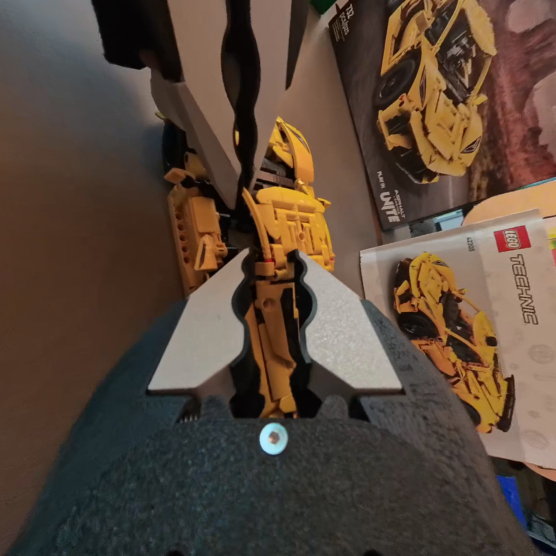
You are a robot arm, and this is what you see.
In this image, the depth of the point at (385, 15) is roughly 358 millimetres.
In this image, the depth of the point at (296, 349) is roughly 147 millimetres.
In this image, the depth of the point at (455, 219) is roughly 411 millimetres.
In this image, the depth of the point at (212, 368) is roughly 68 millimetres.
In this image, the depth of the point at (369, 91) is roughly 392 millimetres.
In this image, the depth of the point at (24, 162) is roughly 128 millimetres.
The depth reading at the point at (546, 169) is 284 millimetres.
